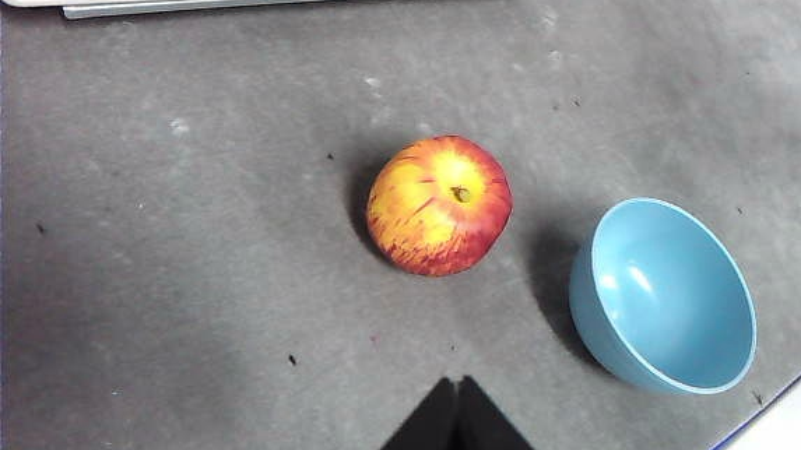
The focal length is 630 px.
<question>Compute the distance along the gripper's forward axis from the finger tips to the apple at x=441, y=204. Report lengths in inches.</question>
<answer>7.8 inches.</answer>
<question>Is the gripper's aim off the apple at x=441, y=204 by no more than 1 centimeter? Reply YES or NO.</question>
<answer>NO.</answer>
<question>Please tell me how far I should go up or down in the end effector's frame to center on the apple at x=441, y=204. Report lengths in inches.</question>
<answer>0.9 inches down.</answer>
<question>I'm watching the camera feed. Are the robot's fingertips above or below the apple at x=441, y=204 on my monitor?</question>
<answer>Below.</answer>
